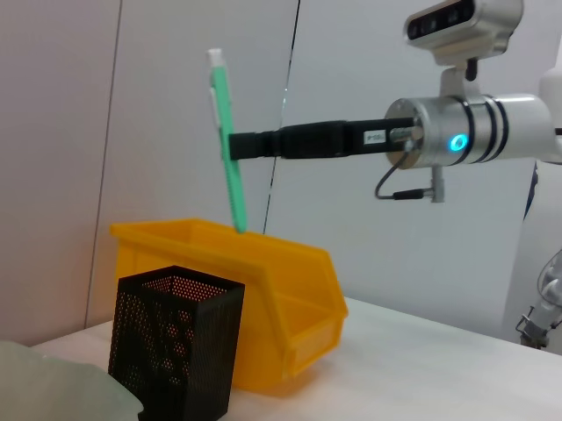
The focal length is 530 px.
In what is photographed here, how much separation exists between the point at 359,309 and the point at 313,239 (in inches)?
6.11

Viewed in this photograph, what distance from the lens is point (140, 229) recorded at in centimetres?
56.8

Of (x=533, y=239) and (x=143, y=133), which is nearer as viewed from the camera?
(x=143, y=133)

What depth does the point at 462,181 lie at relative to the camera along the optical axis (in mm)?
835

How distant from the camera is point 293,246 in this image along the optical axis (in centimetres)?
59.3

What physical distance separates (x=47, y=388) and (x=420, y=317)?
0.594 metres

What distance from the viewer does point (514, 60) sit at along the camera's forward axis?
80.1 centimetres

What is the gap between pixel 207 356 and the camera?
39.9cm

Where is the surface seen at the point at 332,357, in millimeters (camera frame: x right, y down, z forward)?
(65, 165, 612)

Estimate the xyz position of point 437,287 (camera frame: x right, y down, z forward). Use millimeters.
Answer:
(258, 118, 854)

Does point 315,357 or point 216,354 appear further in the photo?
point 315,357

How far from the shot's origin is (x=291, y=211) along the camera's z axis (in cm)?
93.3

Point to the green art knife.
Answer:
(226,141)

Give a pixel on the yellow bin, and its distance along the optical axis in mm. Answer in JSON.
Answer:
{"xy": [264, 288], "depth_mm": 461}

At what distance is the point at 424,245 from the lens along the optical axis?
33.75 inches

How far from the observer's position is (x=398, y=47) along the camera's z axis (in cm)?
85.6

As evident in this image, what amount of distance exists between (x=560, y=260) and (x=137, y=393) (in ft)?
6.103

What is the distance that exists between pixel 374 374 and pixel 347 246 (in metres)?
0.339
